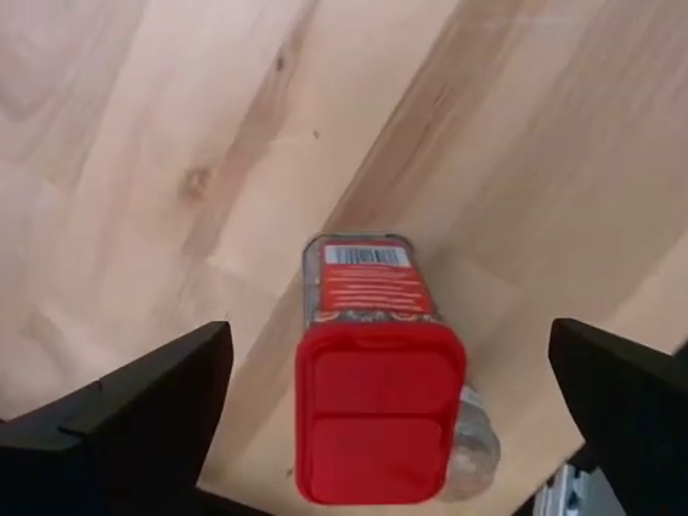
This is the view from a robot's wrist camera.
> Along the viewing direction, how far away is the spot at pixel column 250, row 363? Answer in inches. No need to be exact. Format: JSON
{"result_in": 9}
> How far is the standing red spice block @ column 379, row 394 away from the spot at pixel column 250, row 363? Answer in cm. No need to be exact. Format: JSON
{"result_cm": 11}
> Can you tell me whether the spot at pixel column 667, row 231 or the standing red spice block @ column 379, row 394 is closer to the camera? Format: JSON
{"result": "standing red spice block @ column 379, row 394"}
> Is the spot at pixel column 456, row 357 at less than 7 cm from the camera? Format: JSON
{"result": false}
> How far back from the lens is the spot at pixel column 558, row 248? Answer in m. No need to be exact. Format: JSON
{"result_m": 0.20}
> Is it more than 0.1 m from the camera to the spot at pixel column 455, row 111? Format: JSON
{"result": true}
